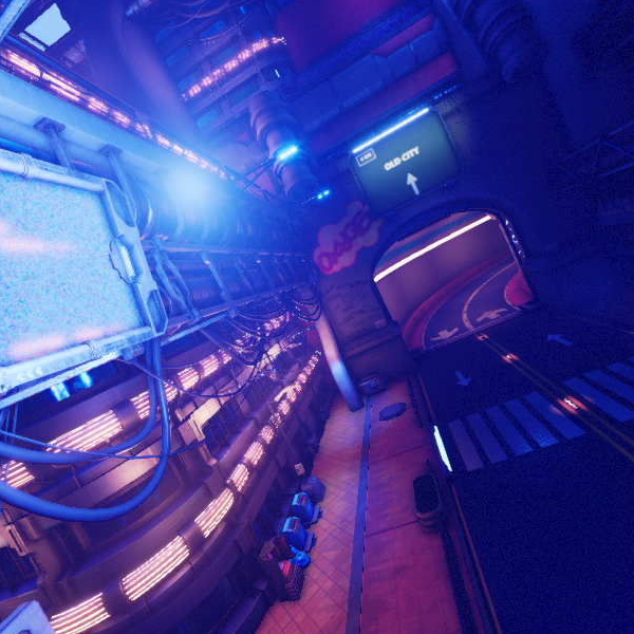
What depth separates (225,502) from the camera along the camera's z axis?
1274cm

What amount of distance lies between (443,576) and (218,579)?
7.59 m

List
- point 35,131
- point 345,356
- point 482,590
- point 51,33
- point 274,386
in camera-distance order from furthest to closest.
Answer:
point 51,33
point 345,356
point 274,386
point 482,590
point 35,131

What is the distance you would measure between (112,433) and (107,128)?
28.8 feet

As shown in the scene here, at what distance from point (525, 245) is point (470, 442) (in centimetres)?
1980

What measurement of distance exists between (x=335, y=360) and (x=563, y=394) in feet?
48.6

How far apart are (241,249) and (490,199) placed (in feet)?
74.4

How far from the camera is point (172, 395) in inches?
498

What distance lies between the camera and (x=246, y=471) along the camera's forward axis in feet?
48.0

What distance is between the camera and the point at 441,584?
1074 cm

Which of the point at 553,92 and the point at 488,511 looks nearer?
the point at 488,511

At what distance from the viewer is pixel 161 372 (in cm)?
871

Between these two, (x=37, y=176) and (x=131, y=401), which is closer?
(x=37, y=176)

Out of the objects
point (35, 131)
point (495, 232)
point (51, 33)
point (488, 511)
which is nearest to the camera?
point (35, 131)

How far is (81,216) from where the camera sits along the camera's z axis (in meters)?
5.74

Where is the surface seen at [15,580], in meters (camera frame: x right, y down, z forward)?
(-10.37, 9.04, 11.92)

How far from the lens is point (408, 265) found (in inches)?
2023

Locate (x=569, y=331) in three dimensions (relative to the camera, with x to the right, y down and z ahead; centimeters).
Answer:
(1731, 96, 2310)

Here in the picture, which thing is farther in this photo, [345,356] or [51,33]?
[51,33]

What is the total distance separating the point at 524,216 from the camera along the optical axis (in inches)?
1037

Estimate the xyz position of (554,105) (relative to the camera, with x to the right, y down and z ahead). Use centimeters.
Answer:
(1745, -1561, 2438)

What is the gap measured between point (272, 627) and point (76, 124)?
16198mm

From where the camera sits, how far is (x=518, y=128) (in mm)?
25046
